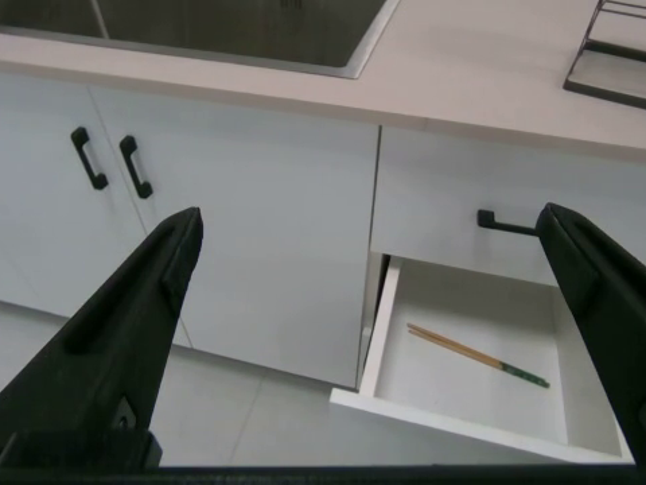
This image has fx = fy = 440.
> For this image, determine the depth of the spot at pixel (459, 115).
The depth is 48.8 cm.
> Now find how far the spot at pixel (463, 105) is from the spot at pixel (501, 423).
Best guess: 47.3 cm.
> How far away from the viewer does the spot at pixel (216, 165) sit?
63.1 cm, roughly.
> How far is the spot at pixel (228, 24) from the spot at pixel (424, 202)?
About 65.1 cm apart.
> Tell me the distance between the camera and the spot at pixel (228, 24).
The camera is 95.6 cm from the spot at pixel (228, 24).
